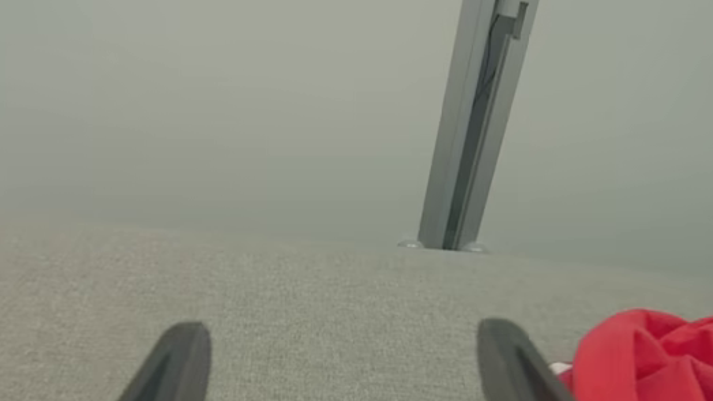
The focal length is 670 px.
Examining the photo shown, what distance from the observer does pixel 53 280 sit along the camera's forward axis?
0.350m

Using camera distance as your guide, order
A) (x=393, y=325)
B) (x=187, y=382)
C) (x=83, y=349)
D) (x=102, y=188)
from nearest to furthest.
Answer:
(x=187, y=382), (x=83, y=349), (x=393, y=325), (x=102, y=188)

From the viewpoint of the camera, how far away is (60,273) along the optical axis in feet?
1.184

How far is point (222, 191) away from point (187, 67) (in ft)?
0.429

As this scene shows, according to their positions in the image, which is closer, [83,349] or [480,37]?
[83,349]

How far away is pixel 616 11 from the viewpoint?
0.673 metres

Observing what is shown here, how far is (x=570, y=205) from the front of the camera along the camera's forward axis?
0.750 metres

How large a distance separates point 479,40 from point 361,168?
0.171 meters

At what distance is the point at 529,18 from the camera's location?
676mm

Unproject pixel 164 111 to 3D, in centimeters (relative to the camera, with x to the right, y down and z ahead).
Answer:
(-19.2, -8.7, 69.2)

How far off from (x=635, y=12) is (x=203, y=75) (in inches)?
16.59

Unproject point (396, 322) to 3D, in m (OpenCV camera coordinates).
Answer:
(0.021, 0.064, 0.344)

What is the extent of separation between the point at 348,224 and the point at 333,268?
0.340m

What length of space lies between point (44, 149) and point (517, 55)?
1.602 ft

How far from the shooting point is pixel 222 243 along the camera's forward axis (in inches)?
16.71

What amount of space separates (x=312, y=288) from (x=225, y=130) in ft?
1.197

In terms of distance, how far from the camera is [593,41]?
0.684 metres

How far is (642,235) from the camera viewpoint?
763 millimetres

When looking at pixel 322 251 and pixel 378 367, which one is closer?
pixel 378 367

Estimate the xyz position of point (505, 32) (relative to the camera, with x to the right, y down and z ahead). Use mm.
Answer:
(145, -162, 683)

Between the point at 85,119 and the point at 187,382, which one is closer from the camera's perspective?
the point at 187,382

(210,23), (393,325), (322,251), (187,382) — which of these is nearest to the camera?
(187,382)

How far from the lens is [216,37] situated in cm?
66.7
